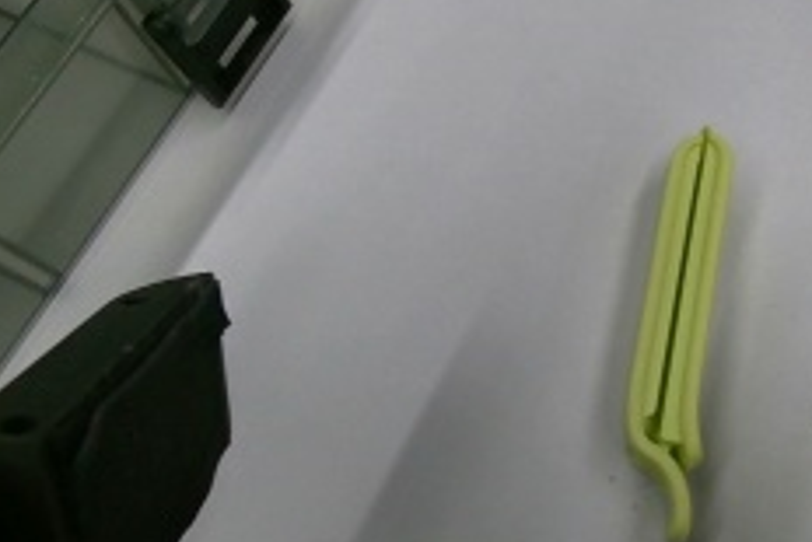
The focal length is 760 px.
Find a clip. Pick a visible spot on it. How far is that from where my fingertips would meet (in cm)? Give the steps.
Where the fingertips would meet: pixel (548, 361), depth ~ 11.4 cm
Clip: pixel (680, 326), depth ~ 11.8 cm
Forward = object depth - fingertip depth = 11.8 - 11.4 = 0.4 cm
Right of the fingertips ~ 2.1 cm
Down from the fingertips ~ -0.5 cm
Total distance = sqrt(forward**2 + right**2 + down**2) = sqrt(0.4**2 + 2.1**2 + (-0.5)**2) = 2.2 cm
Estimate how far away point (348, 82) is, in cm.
15.4
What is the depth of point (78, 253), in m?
0.15
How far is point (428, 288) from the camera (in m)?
0.14
